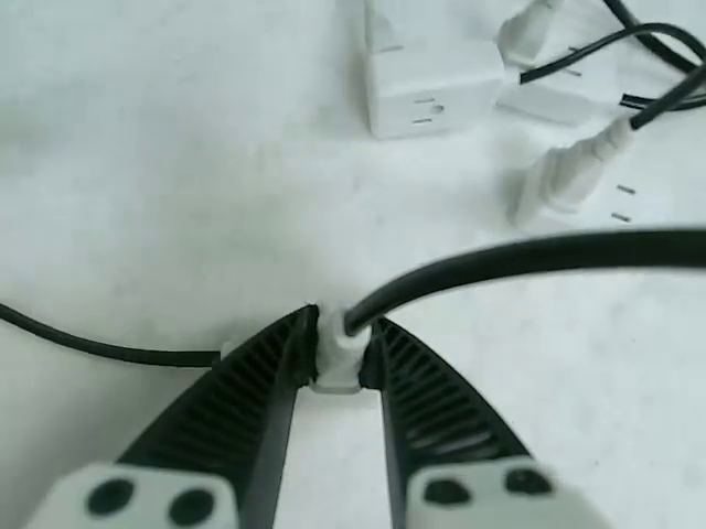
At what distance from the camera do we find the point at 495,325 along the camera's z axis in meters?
0.182

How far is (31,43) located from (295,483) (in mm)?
202

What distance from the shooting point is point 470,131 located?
20.8 cm

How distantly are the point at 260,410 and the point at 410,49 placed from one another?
14.1 cm

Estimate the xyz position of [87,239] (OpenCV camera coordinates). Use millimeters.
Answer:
(-98, -9, 178)

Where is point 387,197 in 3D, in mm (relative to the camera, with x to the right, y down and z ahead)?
(9, -26, 195)

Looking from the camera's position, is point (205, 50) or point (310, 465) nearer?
point (310, 465)

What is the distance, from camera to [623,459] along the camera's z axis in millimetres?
172

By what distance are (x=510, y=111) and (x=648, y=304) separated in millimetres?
95

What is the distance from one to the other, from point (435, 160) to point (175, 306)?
11.4 cm

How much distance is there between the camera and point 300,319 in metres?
0.132

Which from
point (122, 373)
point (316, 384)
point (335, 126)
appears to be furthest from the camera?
point (335, 126)

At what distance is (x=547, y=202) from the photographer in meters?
0.176

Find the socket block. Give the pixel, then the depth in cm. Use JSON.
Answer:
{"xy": [430, 81], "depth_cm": 17.7}

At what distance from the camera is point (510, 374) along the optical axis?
17.7 centimetres

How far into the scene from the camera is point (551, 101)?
20.1cm

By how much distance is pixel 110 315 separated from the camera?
17.1cm

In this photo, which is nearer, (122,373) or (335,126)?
(122,373)

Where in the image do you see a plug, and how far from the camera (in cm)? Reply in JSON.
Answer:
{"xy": [337, 357], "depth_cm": 12.4}
